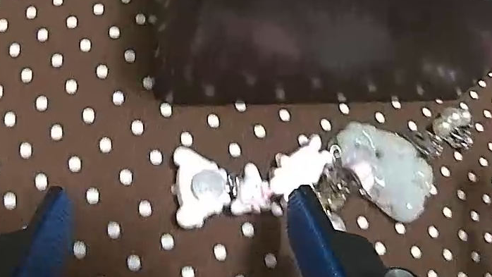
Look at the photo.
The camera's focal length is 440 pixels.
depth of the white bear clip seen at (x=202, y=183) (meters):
0.132
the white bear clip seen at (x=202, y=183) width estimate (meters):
0.016
